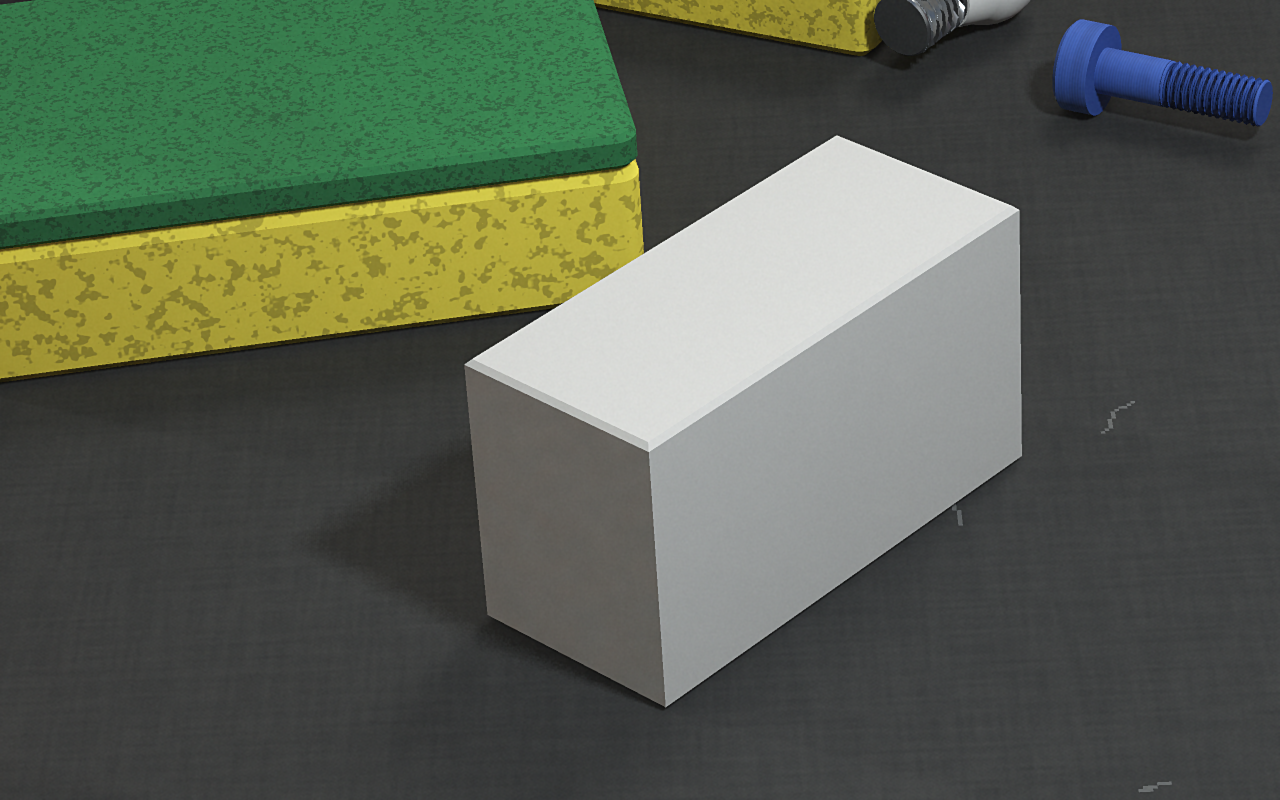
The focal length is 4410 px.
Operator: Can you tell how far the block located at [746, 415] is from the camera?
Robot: Approximately 59.5 centimetres
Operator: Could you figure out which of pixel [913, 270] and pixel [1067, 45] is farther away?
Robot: Pixel [1067, 45]
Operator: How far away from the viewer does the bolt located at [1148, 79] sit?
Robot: Approximately 72.3 centimetres
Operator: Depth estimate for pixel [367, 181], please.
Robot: Approximately 67.3 centimetres
